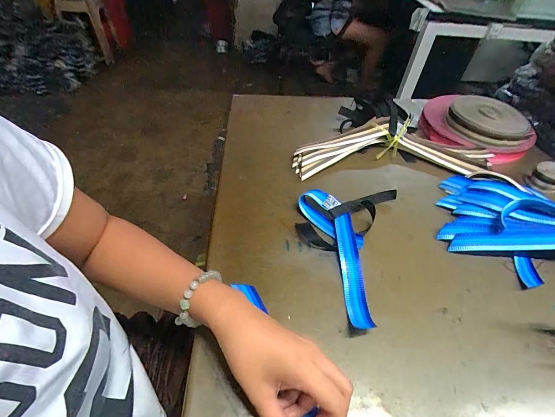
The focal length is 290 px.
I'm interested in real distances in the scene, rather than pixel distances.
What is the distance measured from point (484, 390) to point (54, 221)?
1.402 feet

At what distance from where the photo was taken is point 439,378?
0.296 m

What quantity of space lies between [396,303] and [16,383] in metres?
0.346

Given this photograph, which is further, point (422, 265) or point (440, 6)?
point (440, 6)

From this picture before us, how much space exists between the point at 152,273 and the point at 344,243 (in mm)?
238

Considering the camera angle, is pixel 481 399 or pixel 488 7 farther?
pixel 488 7

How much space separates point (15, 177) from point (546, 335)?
1.723 feet

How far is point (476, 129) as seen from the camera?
21.29 inches

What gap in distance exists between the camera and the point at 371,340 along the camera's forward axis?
0.317 metres

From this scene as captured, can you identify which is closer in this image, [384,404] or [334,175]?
[384,404]

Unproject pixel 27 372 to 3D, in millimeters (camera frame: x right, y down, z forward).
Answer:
(-151, 99, 176)

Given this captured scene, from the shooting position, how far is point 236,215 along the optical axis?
430 millimetres

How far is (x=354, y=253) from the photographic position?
0.381 m

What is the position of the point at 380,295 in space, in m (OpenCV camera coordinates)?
(0.126, 0.107, 0.359)

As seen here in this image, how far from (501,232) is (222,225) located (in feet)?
1.247

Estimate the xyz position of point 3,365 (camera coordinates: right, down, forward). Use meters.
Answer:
(-0.152, 0.087, 0.162)

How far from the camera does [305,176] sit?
0.482 metres

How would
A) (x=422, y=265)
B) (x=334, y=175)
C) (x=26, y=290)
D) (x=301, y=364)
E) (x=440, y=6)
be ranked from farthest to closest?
(x=440, y=6) → (x=334, y=175) → (x=422, y=265) → (x=301, y=364) → (x=26, y=290)

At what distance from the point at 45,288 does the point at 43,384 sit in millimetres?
60

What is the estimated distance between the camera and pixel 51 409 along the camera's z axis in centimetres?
19.8

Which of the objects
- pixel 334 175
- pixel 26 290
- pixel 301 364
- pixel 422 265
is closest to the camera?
pixel 26 290

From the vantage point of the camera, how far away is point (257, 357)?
0.805 feet

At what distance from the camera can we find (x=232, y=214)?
16.90 inches
